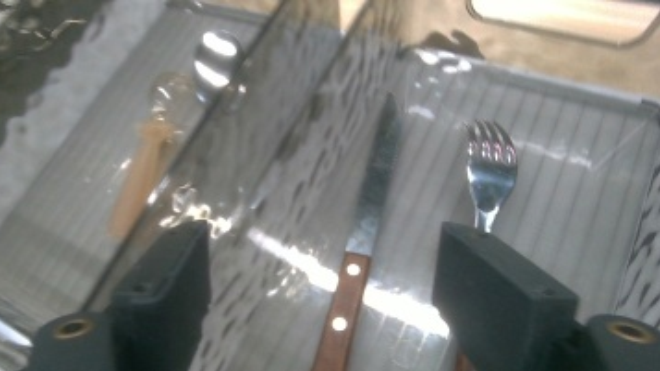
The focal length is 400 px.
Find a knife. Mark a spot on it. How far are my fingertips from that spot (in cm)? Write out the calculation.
Where the fingertips would meet: at (318, 245), depth ≈ 11.2 cm
Knife: at (352, 305), depth ≈ 19.9 cm
Ahead = object depth - fingertip depth = 19.9 - 11.2 = 8.7 cm
Right of the fingertips ≈ 2.4 cm
Down from the fingertips ≈ 3.5 cm
Straight-line distance = √(ahead² + right² + down²) = √(8.7² + 2.4² + 3.5²) = 9.7 cm
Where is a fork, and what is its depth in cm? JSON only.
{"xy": [487, 174], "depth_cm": 21.5}
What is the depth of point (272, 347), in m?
0.201
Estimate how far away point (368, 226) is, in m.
0.218
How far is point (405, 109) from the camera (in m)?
0.246
